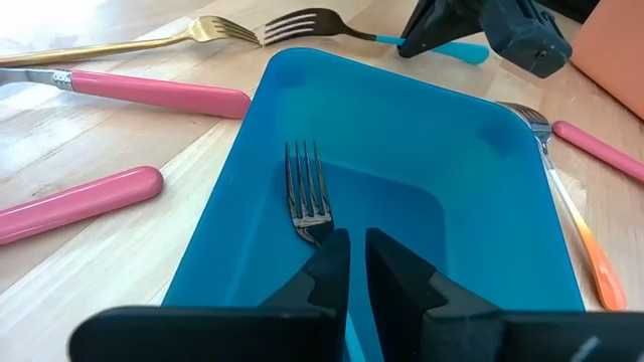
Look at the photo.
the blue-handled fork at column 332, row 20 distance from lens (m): 0.278
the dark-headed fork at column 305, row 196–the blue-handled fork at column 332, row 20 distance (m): 0.177
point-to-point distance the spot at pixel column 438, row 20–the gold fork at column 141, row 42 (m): 0.210
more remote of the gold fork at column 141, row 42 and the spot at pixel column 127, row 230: gold fork at column 141, row 42
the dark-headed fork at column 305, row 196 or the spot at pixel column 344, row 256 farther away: dark-headed fork at column 305, row 196
